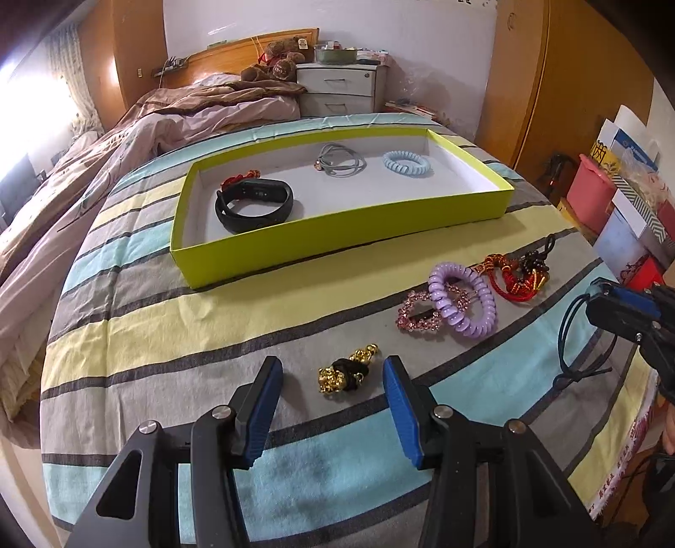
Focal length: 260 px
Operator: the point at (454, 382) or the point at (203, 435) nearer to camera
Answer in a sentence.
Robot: The point at (203, 435) is closer.
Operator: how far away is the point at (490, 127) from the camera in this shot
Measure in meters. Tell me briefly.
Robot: 0.931m from the camera.
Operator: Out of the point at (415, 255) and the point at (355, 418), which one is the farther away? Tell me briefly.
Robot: the point at (415, 255)
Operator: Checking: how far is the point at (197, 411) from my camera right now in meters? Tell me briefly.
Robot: About 0.108m from the camera.
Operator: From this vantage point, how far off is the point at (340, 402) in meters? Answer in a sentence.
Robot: That's 0.115m.
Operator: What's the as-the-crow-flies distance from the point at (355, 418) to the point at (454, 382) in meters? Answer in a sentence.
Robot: It comes to 0.054m.
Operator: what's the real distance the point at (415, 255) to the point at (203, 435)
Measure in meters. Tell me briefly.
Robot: About 0.161m, straight-line.
